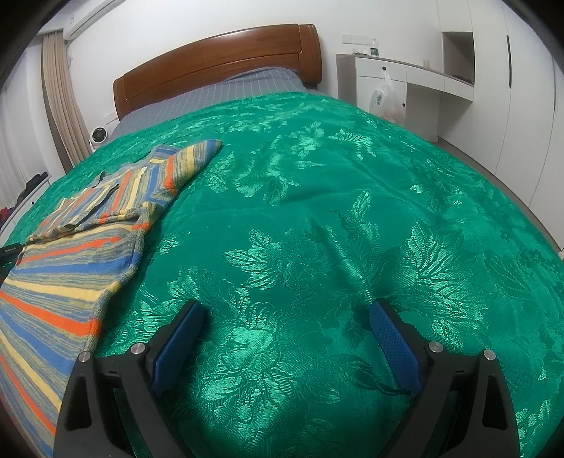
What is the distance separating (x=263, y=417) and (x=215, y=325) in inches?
2.05

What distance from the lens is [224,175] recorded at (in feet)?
0.695

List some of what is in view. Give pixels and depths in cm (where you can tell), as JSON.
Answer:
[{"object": "green bedspread", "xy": [317, 218], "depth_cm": 14.5}, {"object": "plastic bag", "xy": [384, 98], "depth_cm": 109.8}, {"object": "small striped knit sweater", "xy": [81, 242]}, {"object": "wooden headboard", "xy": [219, 67], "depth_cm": 119.8}]

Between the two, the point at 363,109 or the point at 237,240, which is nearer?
the point at 237,240

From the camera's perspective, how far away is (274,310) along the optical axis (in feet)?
0.345

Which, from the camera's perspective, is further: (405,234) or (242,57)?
(242,57)

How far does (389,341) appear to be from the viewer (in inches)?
3.04

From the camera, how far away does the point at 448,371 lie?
4.7 centimetres

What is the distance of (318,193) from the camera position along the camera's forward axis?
16.5 cm

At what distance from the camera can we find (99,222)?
16.1cm

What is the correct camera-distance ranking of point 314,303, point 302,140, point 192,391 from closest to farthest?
point 192,391, point 314,303, point 302,140

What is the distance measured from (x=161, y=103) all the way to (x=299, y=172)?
168.4 centimetres

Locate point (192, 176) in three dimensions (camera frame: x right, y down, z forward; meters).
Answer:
(-0.102, -0.072, 0.219)

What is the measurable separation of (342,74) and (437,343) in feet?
6.183

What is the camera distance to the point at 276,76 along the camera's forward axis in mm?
1152

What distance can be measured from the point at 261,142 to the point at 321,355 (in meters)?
0.263

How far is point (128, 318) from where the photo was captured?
9.3 cm

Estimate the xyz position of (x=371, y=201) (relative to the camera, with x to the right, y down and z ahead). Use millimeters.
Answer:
(63, -28, 146)
